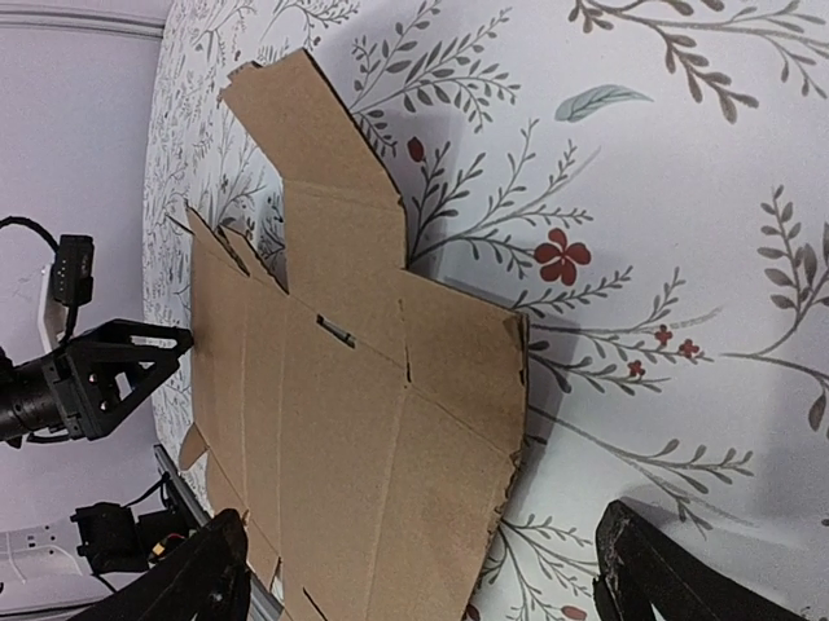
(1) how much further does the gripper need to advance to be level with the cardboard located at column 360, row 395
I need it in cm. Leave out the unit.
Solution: 7.1
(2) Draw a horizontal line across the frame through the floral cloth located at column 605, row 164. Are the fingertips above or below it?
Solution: below
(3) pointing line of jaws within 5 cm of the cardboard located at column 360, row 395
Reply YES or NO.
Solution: YES
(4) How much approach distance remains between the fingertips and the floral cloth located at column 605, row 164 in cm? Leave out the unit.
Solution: 3.4
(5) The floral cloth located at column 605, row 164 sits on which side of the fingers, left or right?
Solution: right
